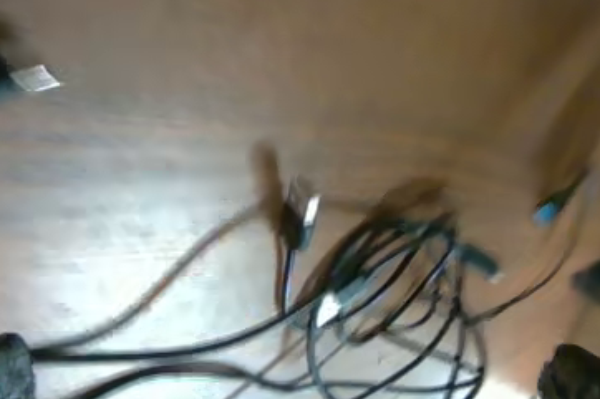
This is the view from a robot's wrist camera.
Pushing the silver-tipped plug at 35,78 leftward: does that bring it nearer the image centre?
(A) yes
(B) no
-> B
In a coordinate system for this image where y increases upward, would the knot at 390,295 get a higher y value than the silver-tipped plug at 35,78?
(A) no
(B) yes
-> A
If the silver-tipped plug at 35,78 tows the knot at 390,295 behind it, which way is the pair heading in the image, right or left?
(A) right
(B) left
-> B
A curtain is lowered over the photo from its top edge. Which of the knot at 390,295 or the silver-tipped plug at 35,78 gets covered first?
(A) the knot
(B) the silver-tipped plug
-> B
If both were identical tools, which would look smaller to this wrist camera, the knot at 390,295 or the silver-tipped plug at 35,78?
(A) the silver-tipped plug
(B) the knot
-> B
